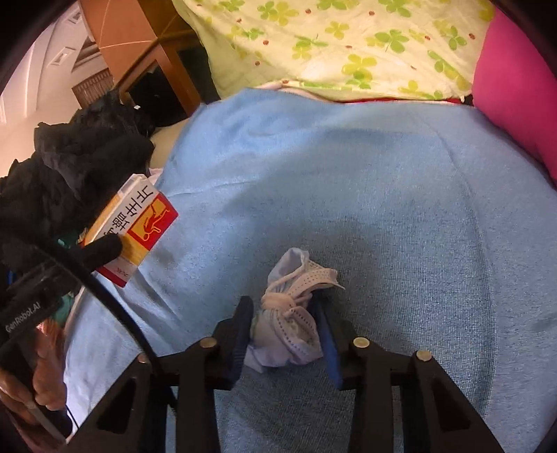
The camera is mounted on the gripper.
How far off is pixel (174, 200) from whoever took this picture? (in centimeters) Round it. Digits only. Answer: 31
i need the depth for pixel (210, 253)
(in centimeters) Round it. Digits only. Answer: 20
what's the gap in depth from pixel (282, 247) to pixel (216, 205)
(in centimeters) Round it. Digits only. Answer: 8
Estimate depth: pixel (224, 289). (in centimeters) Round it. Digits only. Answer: 17
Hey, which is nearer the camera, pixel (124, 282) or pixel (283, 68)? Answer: pixel (124, 282)
